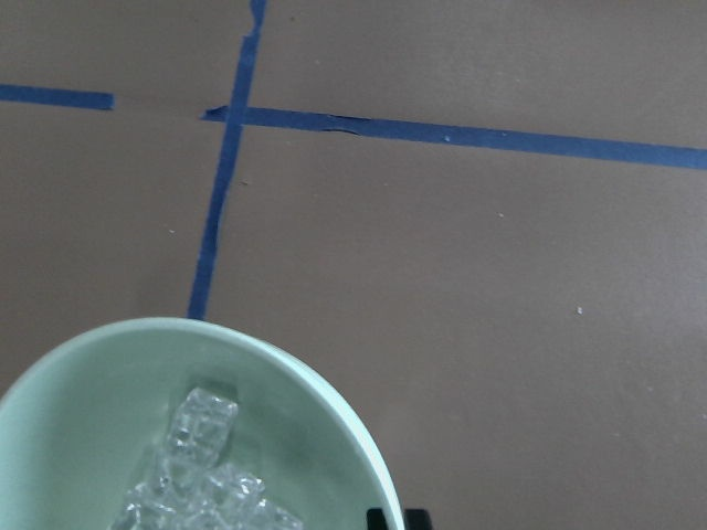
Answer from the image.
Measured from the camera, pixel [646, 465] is 23.3 cm away.
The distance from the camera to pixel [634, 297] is 24.2 cm.
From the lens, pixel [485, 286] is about 25.1 cm away.
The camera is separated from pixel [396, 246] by 25.8 cm.
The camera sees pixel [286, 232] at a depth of 26.5 cm.
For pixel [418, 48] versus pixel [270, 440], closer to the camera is pixel [270, 440].
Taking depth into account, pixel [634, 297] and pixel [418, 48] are 16.6 cm apart.
